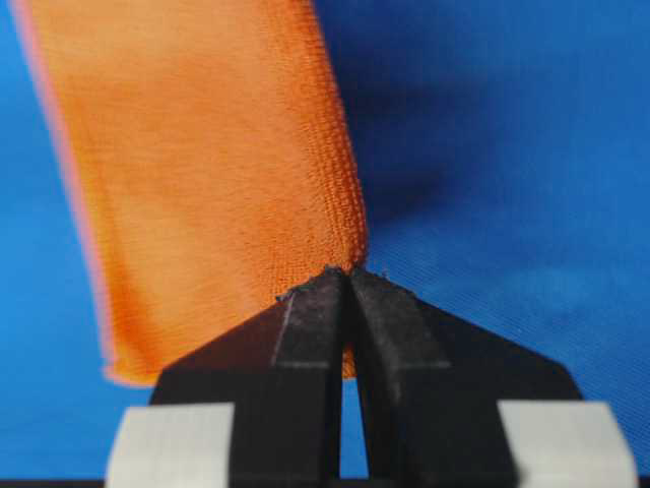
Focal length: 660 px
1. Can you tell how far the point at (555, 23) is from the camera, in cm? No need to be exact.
Around 25 cm
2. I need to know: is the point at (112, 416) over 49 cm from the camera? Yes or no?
No
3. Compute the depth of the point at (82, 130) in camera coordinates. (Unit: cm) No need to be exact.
Around 24 cm
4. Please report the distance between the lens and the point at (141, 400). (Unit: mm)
Around 268 mm
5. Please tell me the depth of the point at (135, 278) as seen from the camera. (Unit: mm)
Around 232 mm
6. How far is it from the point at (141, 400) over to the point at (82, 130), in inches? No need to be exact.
Around 4 in
